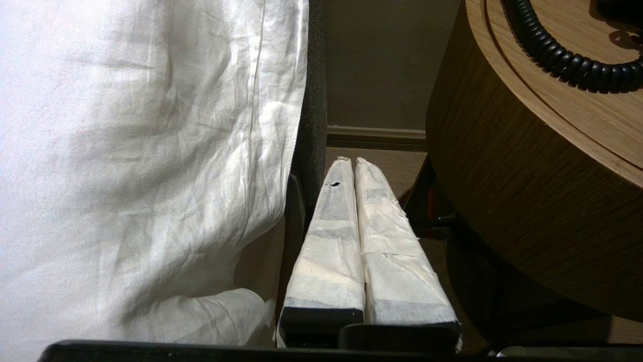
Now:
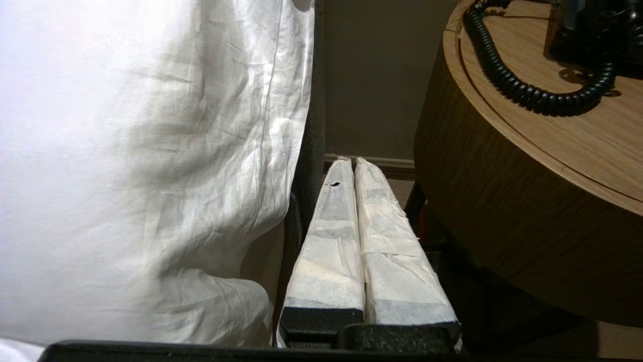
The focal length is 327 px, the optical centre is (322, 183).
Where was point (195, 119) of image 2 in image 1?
[162, 115]
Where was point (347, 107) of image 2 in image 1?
[350, 75]
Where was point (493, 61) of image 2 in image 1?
[529, 23]
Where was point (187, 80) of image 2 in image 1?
[147, 65]
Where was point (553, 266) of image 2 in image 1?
[589, 267]
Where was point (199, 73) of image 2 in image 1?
[164, 55]
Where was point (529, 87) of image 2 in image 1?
[575, 57]
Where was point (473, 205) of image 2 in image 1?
[497, 196]
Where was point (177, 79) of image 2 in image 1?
[133, 65]
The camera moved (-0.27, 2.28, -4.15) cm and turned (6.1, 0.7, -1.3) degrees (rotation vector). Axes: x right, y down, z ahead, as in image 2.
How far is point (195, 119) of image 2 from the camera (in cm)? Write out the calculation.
Same point in image 1: (162, 115)
Lens distortion: small
Without the rotation = (162, 115) rotated by (-6.1, -0.7, 1.3) degrees = (161, 147)
Parallax in x = 161 - 195 = -34 px
Pixels from centre = 161 - 322 = -161 px
Depth = (focal length * move right - pixels from centre * move ahead) / parallax = (327 * (-0.27) - (-161) * (-4.15)) / (-34) = (-88.29 - 668.15) / (-34) = -756.44 / (-34) = 22.2 cm
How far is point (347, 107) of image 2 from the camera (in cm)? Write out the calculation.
Same point in image 1: (350, 75)
Lens distortion: small
Without the rotation = (350, 75) rotated by (-6.1, -0.7, 1.3) degrees = (347, 113)
Parallax in y = 113 - 107 = 6 px, too small to triangulate
Depth ~ 79.4 cm
